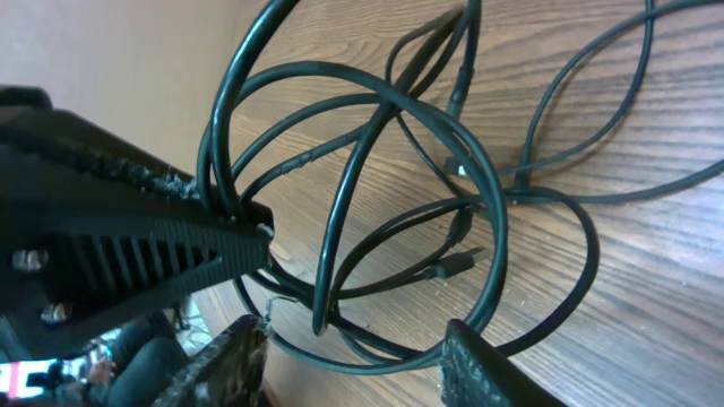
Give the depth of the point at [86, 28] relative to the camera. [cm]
about 66.9 centimeters
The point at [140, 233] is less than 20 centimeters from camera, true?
yes
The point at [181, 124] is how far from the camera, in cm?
about 81.4 centimeters
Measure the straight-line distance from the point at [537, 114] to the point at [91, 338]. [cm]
about 26.7 centimeters
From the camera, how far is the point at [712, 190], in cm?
about 17.9 centimeters
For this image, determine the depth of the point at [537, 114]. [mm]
about 250 millimeters
